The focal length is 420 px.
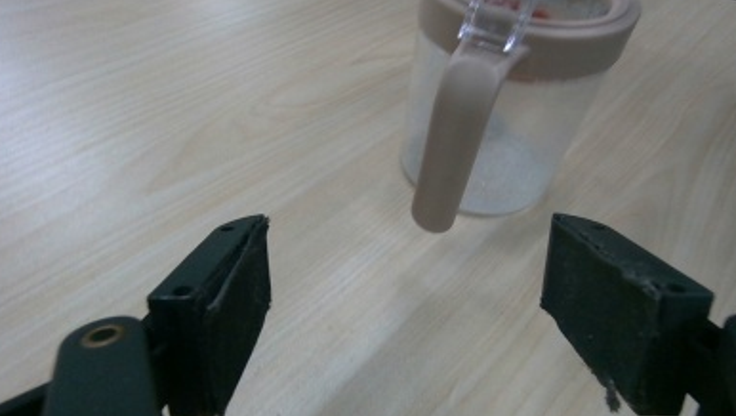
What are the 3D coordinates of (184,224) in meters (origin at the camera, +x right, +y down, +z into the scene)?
(-0.083, 0.007, 0.189)

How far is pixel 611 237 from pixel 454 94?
0.062m

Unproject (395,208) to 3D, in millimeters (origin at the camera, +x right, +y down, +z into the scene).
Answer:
(13, 0, 201)

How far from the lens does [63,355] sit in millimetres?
62

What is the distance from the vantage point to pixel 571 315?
0.086 m

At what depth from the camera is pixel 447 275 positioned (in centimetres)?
17.7

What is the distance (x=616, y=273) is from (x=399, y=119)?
190 mm

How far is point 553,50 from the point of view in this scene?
131mm

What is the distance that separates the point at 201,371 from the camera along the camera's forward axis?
69 mm

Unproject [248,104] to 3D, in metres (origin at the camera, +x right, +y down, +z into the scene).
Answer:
(-0.072, -0.063, 0.251)

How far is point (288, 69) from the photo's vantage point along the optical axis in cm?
27.9

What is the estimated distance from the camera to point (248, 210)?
19.6 centimetres

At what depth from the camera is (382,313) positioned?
16.4 centimetres

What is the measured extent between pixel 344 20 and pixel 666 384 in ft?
1.074

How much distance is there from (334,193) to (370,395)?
97 millimetres

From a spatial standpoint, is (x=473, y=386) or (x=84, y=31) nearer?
(x=473, y=386)

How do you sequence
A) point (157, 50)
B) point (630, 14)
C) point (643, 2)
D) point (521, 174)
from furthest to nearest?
point (643, 2)
point (157, 50)
point (521, 174)
point (630, 14)

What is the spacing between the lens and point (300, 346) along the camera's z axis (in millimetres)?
154

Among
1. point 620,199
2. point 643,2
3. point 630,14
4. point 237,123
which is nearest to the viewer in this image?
point 630,14

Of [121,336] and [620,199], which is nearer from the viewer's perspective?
[121,336]

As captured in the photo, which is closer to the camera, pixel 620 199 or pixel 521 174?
pixel 521 174

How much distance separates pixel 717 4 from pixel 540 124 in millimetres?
397

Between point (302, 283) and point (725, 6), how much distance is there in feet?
1.610
